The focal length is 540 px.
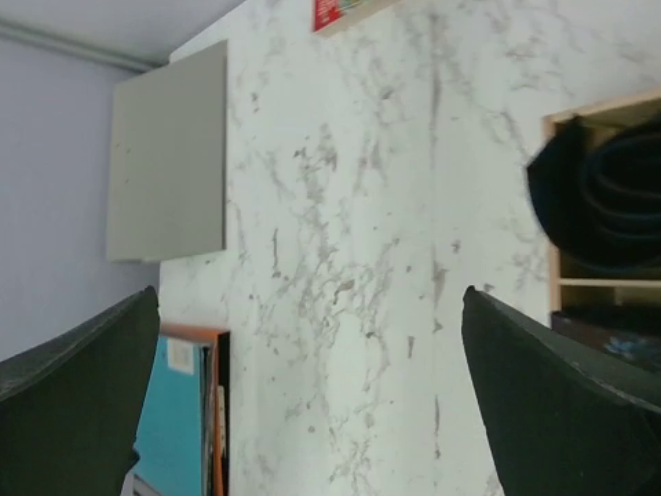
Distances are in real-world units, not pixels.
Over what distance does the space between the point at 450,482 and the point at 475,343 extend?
14.59 inches

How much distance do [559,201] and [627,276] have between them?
5.8cm

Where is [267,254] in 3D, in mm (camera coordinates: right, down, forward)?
(-79, 8, 678)

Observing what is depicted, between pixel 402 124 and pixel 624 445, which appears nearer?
pixel 624 445

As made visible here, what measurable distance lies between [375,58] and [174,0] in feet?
1.281

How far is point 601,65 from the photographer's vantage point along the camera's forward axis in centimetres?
38.1

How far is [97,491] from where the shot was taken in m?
0.108

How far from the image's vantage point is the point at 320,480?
0.586 meters

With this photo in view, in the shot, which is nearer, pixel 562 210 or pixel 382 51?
pixel 562 210

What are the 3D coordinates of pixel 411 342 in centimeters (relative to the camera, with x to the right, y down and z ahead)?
(7.4, 8.6, 50.0)

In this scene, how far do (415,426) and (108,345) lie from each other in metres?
0.422

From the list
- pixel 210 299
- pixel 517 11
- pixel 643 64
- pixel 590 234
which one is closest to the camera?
pixel 590 234

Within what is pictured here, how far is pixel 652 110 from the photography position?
0.322 m

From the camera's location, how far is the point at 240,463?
70.3cm

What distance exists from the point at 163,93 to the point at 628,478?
2.924 ft

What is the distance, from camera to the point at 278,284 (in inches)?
25.87

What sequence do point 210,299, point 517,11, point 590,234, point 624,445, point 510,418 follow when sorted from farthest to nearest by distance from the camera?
point 210,299
point 517,11
point 590,234
point 510,418
point 624,445

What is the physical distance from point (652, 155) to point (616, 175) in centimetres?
2.1

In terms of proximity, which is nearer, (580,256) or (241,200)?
(580,256)

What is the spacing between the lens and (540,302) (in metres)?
0.408

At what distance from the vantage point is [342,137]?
585mm

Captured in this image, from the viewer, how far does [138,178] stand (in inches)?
34.47

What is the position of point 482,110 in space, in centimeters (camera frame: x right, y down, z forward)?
(12.8, -11.6, 45.3)
